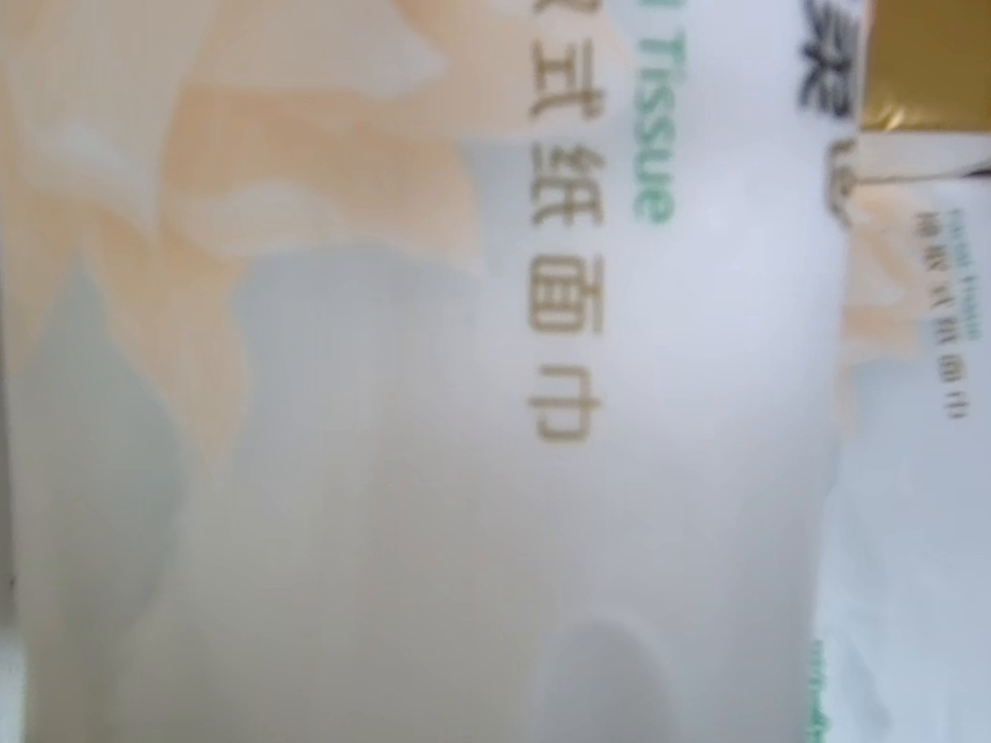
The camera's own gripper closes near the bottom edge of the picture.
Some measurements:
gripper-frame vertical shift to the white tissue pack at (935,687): 3.6 centimetres down
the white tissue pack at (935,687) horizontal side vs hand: right
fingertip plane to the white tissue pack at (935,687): 3.7 centimetres
